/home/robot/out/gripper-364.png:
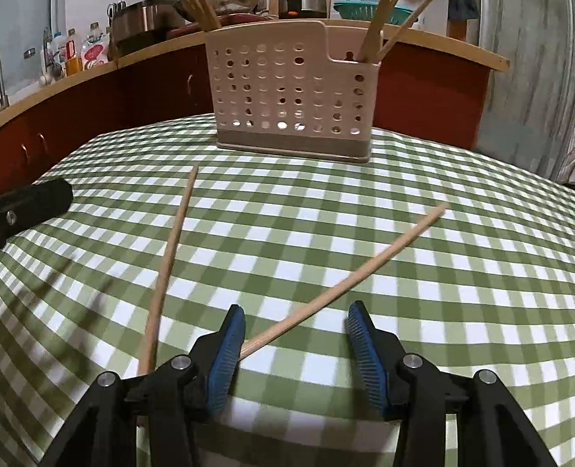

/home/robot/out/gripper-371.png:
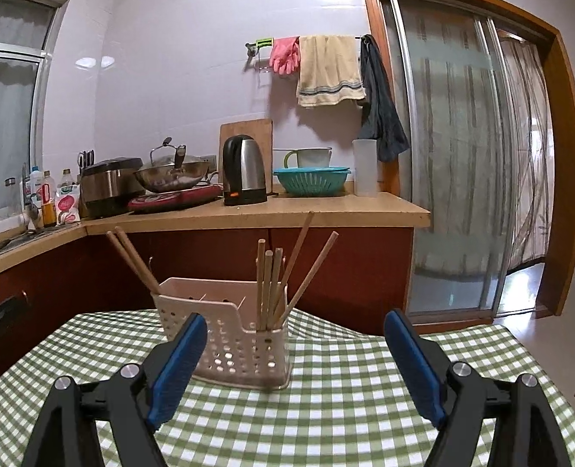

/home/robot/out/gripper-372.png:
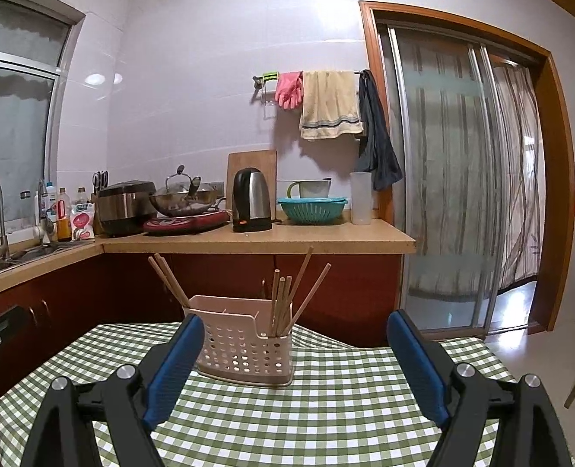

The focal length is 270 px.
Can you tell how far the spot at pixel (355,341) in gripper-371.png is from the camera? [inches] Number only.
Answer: 16.6
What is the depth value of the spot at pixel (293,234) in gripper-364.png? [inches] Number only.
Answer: 7.0
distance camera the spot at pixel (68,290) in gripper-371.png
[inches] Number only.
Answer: 26.6
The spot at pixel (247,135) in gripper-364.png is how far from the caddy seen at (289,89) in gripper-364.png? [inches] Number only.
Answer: 2.9
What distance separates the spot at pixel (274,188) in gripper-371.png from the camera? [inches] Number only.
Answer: 45.1
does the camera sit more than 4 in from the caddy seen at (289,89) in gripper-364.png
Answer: Yes.
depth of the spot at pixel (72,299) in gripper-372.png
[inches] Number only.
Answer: 27.4
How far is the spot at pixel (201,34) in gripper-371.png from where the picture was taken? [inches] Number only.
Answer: 42.3
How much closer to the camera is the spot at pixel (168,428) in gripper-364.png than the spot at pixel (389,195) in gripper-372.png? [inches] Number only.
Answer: 44.6
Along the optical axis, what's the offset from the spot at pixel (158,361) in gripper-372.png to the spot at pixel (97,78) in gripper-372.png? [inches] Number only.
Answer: 44.7
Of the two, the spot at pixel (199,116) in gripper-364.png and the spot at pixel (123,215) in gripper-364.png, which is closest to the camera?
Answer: spot at pixel (123,215) in gripper-364.png
